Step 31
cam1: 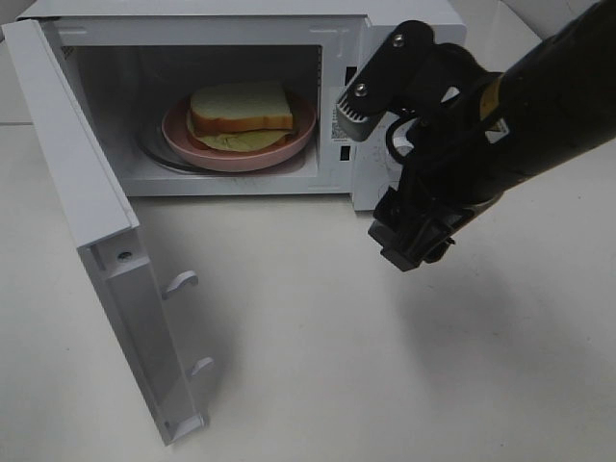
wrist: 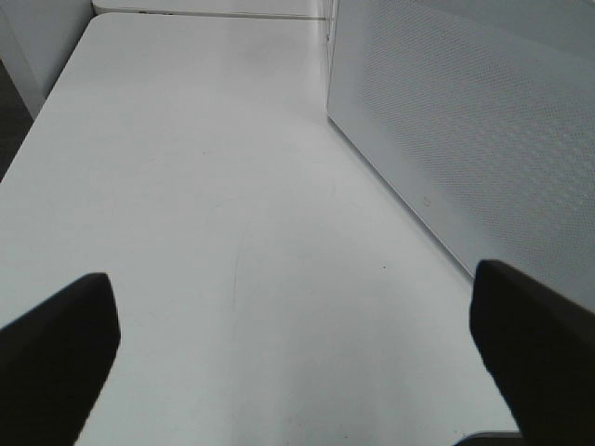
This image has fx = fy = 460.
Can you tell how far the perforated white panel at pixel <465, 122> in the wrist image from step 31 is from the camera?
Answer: Roughly 35.3 cm
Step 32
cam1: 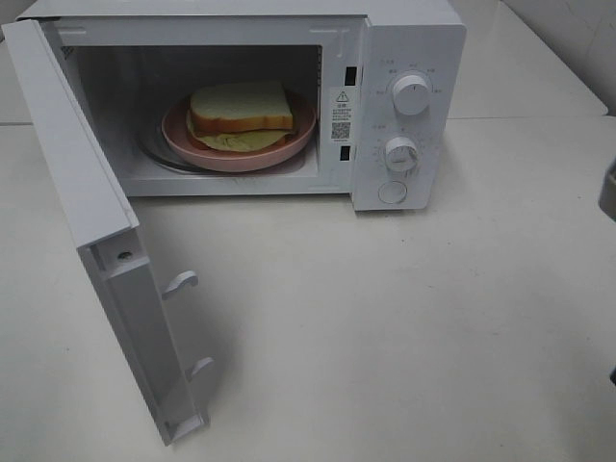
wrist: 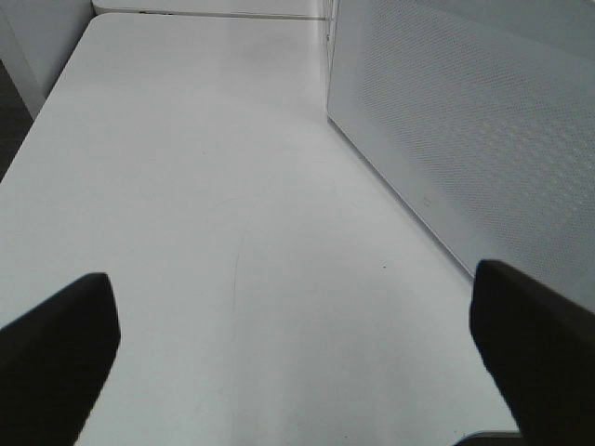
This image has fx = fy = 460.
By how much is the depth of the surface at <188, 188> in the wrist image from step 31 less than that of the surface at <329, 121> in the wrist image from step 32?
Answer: 7.7 cm
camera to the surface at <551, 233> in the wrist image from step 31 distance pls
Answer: Roughly 31.4 cm
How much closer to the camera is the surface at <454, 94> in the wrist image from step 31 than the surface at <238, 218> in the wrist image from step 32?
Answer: 10.2 cm
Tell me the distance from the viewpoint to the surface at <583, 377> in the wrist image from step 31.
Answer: Roughly 8.1 cm
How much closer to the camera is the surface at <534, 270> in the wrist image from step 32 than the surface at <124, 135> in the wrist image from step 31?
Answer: 18.7 cm
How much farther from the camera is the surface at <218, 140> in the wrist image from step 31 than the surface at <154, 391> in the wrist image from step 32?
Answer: 17.9 cm
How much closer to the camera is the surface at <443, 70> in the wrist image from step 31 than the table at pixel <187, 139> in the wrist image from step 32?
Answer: 17.1 cm
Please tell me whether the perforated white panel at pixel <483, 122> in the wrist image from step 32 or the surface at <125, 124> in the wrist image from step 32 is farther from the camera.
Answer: The surface at <125, 124> in the wrist image from step 32
